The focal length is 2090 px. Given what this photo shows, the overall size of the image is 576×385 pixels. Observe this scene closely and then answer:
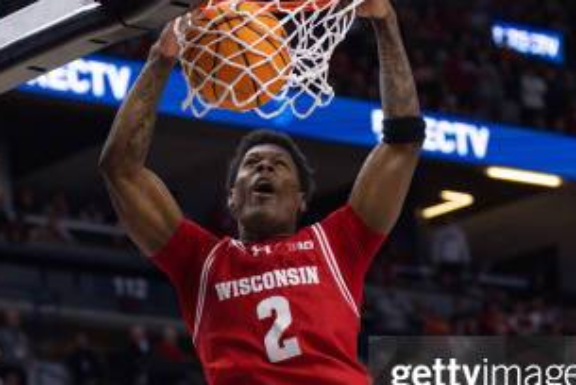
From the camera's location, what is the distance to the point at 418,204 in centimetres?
3176

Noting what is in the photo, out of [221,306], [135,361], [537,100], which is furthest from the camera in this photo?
[537,100]

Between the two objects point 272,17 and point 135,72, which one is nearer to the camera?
point 272,17

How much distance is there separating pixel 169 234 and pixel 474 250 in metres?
28.2

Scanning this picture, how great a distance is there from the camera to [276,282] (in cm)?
623

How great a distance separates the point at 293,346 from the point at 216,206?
77.7 feet

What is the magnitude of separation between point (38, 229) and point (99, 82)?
264 centimetres

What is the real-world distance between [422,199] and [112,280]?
7165mm

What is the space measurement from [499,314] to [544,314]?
50.7 inches

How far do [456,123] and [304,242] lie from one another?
69.4 ft

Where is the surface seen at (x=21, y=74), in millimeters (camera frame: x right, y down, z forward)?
(-814, -361, 6406)

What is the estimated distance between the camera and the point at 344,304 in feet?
20.7

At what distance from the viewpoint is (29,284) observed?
25.2 meters

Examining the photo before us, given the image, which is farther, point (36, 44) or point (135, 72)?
point (135, 72)

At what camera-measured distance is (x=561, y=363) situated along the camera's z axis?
24.7 m

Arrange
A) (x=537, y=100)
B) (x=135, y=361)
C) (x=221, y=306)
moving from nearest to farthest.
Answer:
(x=221, y=306)
(x=135, y=361)
(x=537, y=100)

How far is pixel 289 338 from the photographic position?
616cm

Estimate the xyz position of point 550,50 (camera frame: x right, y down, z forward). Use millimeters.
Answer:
(3865, -2098, 30964)

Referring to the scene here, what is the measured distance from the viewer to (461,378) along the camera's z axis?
23606mm

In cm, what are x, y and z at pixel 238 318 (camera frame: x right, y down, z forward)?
(-15, 37, 623)

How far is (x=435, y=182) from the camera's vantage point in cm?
3066

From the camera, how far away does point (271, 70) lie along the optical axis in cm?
659

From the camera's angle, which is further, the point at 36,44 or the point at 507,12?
the point at 507,12
